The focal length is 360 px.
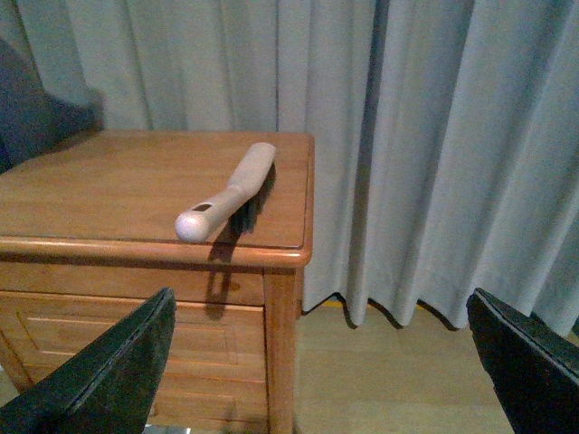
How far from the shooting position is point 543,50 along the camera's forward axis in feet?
2.06

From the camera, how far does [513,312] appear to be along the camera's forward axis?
0.284 feet

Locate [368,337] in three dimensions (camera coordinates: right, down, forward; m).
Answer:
(0.217, 0.320, 0.987)

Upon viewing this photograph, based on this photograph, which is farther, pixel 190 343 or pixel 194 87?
pixel 194 87

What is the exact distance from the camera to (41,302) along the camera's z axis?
1.567 ft

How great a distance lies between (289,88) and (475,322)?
0.69 m

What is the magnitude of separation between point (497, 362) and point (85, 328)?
54.5cm

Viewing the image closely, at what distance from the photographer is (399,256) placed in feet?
3.05

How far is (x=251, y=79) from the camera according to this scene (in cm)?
73.8

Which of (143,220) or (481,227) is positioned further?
(481,227)

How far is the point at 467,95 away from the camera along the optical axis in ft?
2.16

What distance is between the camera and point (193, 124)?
30.27 inches

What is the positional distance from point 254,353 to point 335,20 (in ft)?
1.94

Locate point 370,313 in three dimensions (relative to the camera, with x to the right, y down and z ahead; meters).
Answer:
(0.239, 0.272, 1.064)

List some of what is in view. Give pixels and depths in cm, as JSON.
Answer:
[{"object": "wooden nightstand", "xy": [108, 189], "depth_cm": 52.3}]

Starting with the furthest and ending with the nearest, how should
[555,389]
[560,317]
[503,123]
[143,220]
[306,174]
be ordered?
[560,317] → [503,123] → [306,174] → [143,220] → [555,389]

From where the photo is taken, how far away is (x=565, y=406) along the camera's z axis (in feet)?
0.23

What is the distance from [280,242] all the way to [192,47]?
1.612ft
